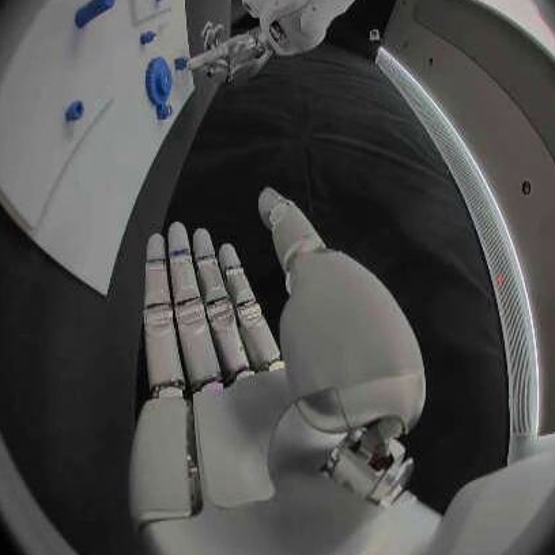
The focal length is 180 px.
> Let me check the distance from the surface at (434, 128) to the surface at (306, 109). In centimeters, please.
The surface at (306, 109) lies at a distance from the surface at (434, 128) of about 114.8 cm.
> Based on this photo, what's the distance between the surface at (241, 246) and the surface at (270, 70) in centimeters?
Measured point to point, the surface at (241, 246) and the surface at (270, 70) are 129.2 cm apart.
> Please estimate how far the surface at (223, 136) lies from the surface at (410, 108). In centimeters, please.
The estimated distance from the surface at (410, 108) to the surface at (223, 136) is 170.3 cm.
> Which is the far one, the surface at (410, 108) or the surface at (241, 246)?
Depth comparison of the surface at (410, 108) and the surface at (241, 246): the farther is the surface at (410, 108).
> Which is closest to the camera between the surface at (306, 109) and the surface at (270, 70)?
Depth-wise, of the surface at (306, 109) and the surface at (270, 70), the nearer is the surface at (306, 109).
